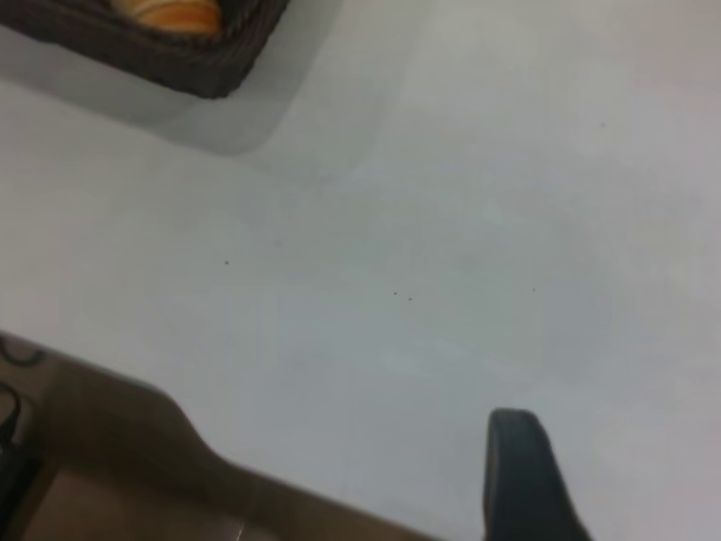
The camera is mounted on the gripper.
**Question:** Depth of the surface at x=364, y=431 from the viewer in meters? No need to be exact. Just the number.
**Answer:** 0.41

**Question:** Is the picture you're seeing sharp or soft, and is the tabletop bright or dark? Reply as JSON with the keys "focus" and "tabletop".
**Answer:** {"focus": "soft", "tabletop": "bright"}

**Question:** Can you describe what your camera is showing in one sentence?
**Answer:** I see a mostly bare white tabletop with a few dark specks, part of a dark basket holding a golden-brown, ridged bread at the top left, and a dark gripper finger at the bottom.

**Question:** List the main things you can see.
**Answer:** White tabletop, dark basket, ridged bread, gripper finger

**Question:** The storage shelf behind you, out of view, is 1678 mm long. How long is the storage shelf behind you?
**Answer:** 1678 mm

